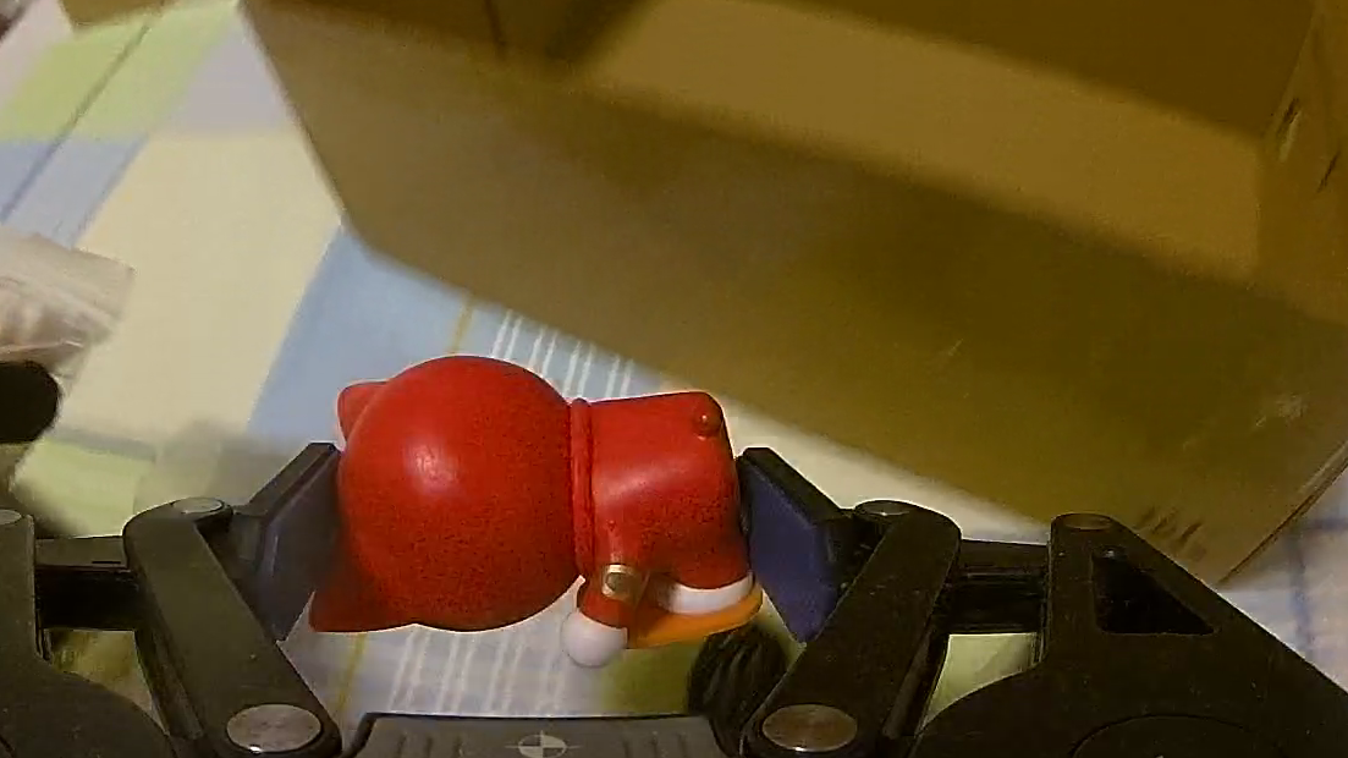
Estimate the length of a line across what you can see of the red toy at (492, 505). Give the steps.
True size ≈ 5.7 cm
Edges: (338, 486), (742, 538)
Apparent size = √((742 − 338)² + (538 − 486)²) = 407 px
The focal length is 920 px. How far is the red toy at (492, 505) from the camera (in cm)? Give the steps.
Distance = focal length × true size ÷ apparent size = 920 × 5.7 ÷ 407 = 12.9 cm
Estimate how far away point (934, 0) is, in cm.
36.9
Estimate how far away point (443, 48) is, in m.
0.228
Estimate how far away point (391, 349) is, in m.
0.335
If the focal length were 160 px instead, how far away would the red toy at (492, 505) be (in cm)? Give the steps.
Distance = focal length × true size ÷ apparent size = 160 × 5.7 ÷ 407 = 2.2 cm
